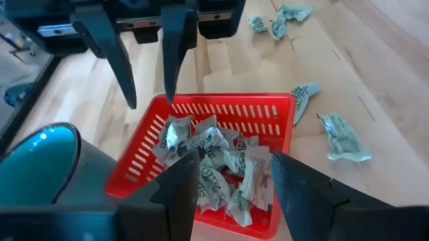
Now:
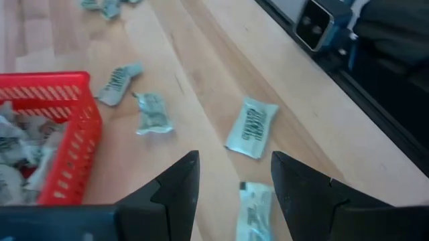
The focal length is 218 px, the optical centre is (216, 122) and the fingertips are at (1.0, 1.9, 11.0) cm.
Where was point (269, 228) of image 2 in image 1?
out of view
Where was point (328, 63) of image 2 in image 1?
out of view
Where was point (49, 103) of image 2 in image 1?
[244, 119]
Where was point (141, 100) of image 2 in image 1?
[326, 122]
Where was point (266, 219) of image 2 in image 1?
out of view
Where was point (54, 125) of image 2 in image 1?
[243, 138]
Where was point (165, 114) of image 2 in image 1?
[357, 140]
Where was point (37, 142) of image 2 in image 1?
[237, 153]
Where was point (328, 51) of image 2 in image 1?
out of view
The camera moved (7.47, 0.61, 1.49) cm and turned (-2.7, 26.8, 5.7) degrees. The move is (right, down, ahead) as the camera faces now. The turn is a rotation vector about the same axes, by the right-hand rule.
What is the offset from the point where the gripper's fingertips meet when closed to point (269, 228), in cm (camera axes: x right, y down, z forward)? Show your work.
In image 1: out of view, so can't triangulate
Estimated depth ≈ 15.9 cm
Right of the camera = (x - centre x) × depth / focal length = (269 - 216) × 15.9 / 218 = 3.9 cm
Down from the camera = (y - centre y) × depth / focal length = (228 - 122) × 15.9 / 218 = 7.7 cm
Offset = (right, down, depth) - fingertips = (3.9, 7.7, 15.9) - (1.0, 1.9, 11.0) = (2.9, 5.8, 4.9) cm
Between the fingers? no
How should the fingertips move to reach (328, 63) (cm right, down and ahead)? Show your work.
In image 1: out of view, so can't triangulate
Estimated depth ≈ 24.1 cm
Right of the camera = (x - centre x) × depth / focal length = (328 - 216) × 24.1 / 218 = 12.4 cm
Down from the camera = (y - centre y) × depth / focal length = (63 - 122) × 24.1 / 218 = -6.5 cm
Offset = (right, down, depth) - fingertips = (12.4, -6.5, 24.1) - (1.0, 1.9, 11.0) = (11.4, -8.4, 13.1) cm
Between the fingers? no
